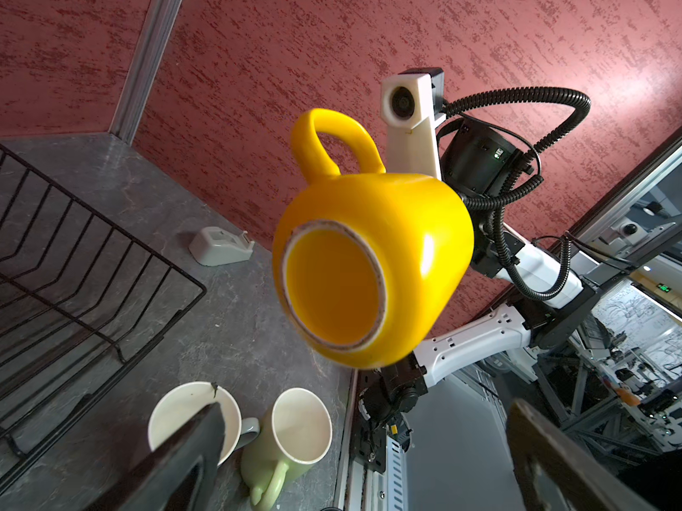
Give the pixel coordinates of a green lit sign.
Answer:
[665,288]

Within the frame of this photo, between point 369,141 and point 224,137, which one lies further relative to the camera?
point 224,137

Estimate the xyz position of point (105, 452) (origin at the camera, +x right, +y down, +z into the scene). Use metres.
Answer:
(-0.240, 0.189, 0.316)

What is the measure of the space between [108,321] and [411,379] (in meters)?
0.434

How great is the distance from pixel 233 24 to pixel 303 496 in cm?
81.5

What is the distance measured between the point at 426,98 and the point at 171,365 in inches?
17.25

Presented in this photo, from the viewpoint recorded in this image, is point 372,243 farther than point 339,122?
No

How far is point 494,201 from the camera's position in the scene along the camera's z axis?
270 mm

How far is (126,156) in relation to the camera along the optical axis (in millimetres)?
662

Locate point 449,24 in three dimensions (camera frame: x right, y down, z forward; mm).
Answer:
(221, -440, 562)

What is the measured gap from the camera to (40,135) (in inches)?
23.23

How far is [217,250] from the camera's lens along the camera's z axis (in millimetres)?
571

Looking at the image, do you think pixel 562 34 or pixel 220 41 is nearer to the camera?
pixel 562 34

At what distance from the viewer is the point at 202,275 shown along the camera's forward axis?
0.558m

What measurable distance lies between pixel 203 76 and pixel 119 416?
0.643 metres

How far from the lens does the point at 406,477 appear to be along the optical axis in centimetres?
50.8

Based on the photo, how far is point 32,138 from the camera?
0.543 metres

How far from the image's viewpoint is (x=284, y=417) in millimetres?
379
